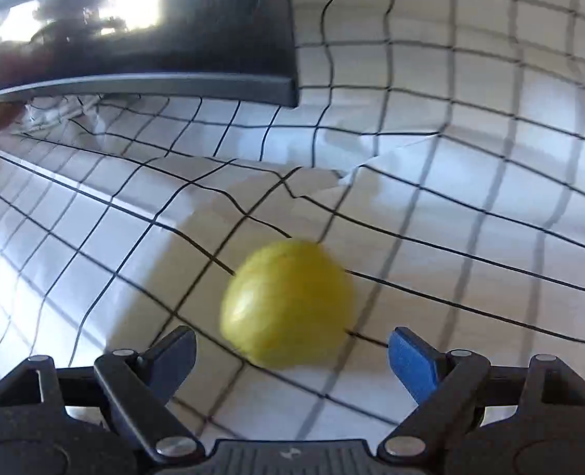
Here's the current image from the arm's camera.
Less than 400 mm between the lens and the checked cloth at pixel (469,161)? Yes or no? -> yes
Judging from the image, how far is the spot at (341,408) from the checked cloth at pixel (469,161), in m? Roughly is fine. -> 0.17
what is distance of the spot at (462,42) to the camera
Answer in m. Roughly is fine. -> 0.22
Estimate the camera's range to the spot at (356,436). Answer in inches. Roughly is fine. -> 7
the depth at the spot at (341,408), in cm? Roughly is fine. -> 18
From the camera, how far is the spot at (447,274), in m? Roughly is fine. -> 0.23
